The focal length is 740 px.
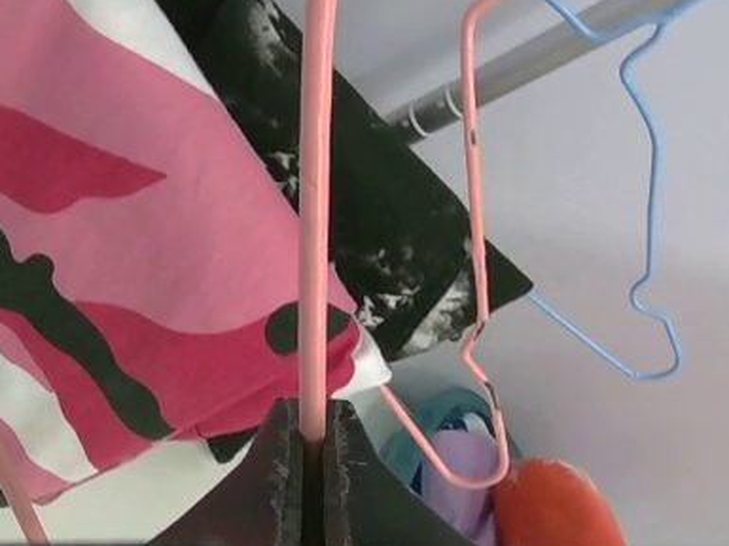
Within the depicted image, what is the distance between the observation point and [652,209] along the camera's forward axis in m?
0.541

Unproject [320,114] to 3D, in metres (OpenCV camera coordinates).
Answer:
(-0.006, -0.022, 0.104)

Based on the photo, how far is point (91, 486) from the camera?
0.478m

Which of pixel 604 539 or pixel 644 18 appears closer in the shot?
pixel 644 18

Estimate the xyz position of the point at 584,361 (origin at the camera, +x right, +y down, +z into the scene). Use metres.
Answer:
(0.198, 0.079, 0.677)

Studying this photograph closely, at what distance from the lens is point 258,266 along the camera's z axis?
30.6cm

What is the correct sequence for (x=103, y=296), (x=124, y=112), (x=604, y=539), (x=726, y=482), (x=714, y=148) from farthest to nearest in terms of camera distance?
(x=726, y=482)
(x=604, y=539)
(x=714, y=148)
(x=103, y=296)
(x=124, y=112)

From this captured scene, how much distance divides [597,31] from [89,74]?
238 mm

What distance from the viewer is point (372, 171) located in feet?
1.294

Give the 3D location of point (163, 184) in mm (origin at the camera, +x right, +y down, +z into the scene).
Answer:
(-80, -36, 292)

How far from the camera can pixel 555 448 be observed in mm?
775

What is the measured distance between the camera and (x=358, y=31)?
0.520 metres

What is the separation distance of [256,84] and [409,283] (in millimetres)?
136

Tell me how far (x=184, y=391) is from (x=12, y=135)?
0.420 feet

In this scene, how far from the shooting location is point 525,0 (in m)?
0.475

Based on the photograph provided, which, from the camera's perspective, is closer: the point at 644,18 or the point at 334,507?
the point at 334,507

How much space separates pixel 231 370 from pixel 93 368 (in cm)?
7.0

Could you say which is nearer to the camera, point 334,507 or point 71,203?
point 334,507

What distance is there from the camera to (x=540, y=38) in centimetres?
39.3

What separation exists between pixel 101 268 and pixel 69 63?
0.281ft

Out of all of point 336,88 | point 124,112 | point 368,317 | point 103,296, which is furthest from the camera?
point 368,317

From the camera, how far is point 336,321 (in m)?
0.323

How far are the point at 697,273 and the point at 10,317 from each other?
48.5cm
